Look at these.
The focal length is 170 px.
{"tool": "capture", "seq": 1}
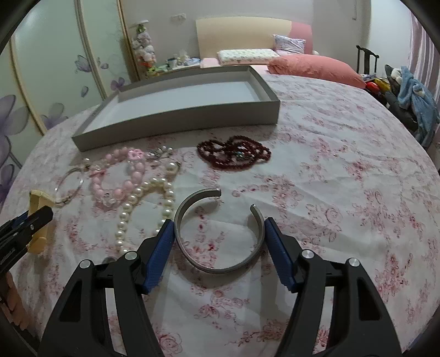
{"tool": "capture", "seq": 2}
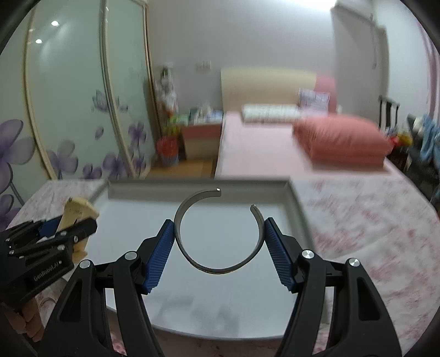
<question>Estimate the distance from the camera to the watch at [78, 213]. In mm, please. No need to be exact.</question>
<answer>About 127 millimeters</answer>
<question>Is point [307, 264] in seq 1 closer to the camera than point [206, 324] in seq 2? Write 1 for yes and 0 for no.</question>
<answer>1</answer>
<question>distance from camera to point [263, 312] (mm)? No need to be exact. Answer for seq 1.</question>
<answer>About 83 millimeters</answer>
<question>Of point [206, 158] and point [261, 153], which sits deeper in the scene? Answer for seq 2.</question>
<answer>Point [206, 158]</answer>
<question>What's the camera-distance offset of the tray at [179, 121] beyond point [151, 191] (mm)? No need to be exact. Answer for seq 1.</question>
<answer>About 43 millimeters</answer>
